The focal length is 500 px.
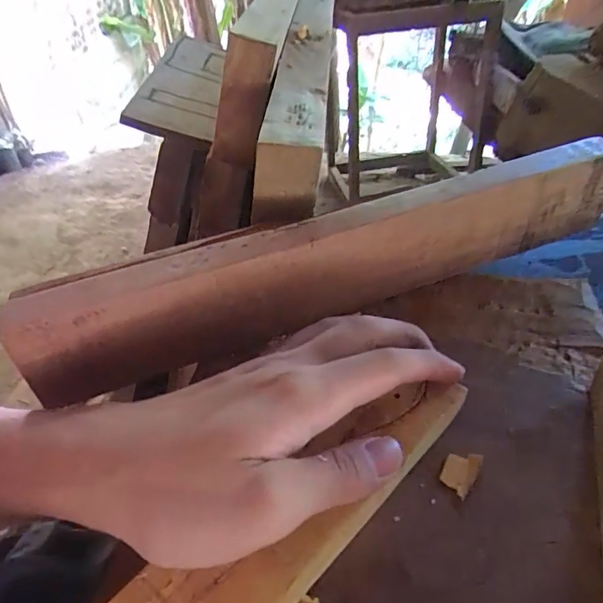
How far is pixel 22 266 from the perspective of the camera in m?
1.64

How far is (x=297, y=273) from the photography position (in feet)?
0.84

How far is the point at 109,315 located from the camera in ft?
0.76

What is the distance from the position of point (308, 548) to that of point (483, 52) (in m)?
1.76

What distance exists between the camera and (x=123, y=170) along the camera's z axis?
95.45 inches

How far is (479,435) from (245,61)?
27.4 centimetres

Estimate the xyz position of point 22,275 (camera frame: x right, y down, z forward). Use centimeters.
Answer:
(-89.0, -8.3, 157.9)

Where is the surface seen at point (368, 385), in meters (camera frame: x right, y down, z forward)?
(0.026, 0.032, 0.190)

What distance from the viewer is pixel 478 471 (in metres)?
0.21

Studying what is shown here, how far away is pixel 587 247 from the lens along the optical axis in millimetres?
359

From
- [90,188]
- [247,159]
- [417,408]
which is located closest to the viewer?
[417,408]

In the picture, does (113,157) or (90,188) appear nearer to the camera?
(90,188)

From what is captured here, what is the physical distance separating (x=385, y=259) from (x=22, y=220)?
2079 millimetres

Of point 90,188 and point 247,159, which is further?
point 90,188

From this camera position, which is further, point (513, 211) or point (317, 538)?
point (513, 211)

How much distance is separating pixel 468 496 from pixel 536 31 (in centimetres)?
174.1

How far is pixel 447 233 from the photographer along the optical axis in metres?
0.28

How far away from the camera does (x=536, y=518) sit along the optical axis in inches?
7.64

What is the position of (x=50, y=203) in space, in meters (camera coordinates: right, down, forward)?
(-1.090, -0.426, 2.157)

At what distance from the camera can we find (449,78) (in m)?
1.83

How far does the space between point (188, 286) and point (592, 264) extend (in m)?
0.28

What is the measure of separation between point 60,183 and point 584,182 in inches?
97.57

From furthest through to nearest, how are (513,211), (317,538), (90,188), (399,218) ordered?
(90,188), (513,211), (399,218), (317,538)
